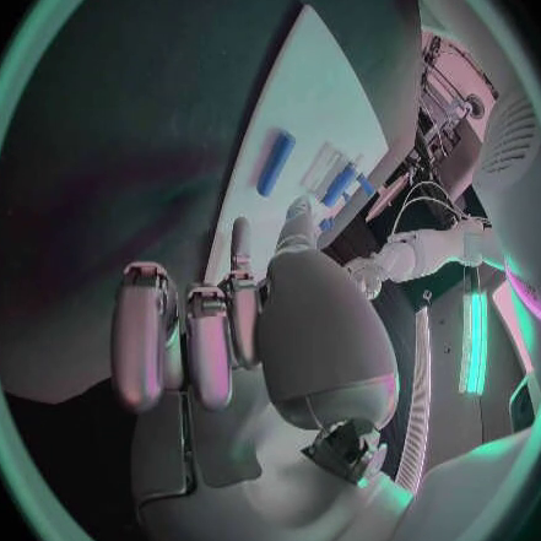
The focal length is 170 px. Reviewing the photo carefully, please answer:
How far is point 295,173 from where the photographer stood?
0.565 feet

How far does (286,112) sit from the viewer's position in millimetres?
103

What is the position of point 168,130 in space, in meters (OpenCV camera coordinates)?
(-0.057, -0.062, 0.069)

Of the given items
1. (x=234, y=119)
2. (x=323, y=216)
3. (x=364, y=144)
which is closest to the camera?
(x=234, y=119)

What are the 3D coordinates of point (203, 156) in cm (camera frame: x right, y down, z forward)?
(-4.6, -6.2, 9.7)

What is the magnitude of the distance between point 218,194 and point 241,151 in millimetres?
38

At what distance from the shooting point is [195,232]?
0.149m

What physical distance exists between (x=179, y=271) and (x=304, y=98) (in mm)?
187

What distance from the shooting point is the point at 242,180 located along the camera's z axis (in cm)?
13.3

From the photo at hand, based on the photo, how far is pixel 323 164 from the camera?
176 mm

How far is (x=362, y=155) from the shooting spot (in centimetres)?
23.5

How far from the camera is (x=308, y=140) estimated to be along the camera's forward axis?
0.462ft

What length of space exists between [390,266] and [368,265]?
0.068 m

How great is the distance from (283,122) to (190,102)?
7.2 centimetres

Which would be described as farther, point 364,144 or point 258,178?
point 364,144

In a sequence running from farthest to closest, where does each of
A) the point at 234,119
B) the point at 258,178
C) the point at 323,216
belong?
the point at 323,216 → the point at 258,178 → the point at 234,119

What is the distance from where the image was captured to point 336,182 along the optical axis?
7.99 inches

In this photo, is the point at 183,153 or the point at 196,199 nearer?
the point at 183,153

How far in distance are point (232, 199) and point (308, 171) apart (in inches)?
3.95

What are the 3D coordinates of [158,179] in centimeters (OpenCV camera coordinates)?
(-7.3, -4.7, 8.7)

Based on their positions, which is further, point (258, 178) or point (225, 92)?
point (258, 178)

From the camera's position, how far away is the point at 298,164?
16.4 cm

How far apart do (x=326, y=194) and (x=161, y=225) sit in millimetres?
207
